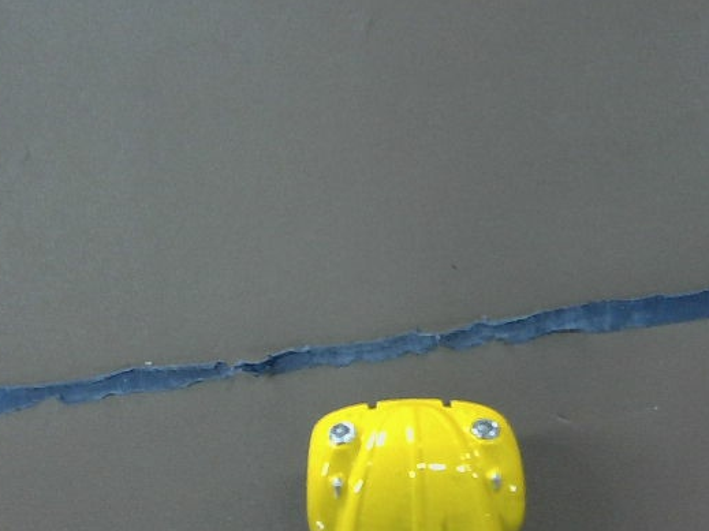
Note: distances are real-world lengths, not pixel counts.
Prompt: Now find how far the spot at (x=589, y=142) is from the spot at (x=560, y=280). No need to be exact. Tell me briefly.
Response: roughly 46 mm

Prompt: Quick one: depth of the spot at (x=327, y=184)? No need to be exact. Answer in a sentence.
Response: The camera is 209 mm from the spot at (x=327, y=184).

Prompt: Please report the distance between the lens and the spot at (x=172, y=214). No need to be exact. Tell me briefly.
Response: Looks like 214 mm.

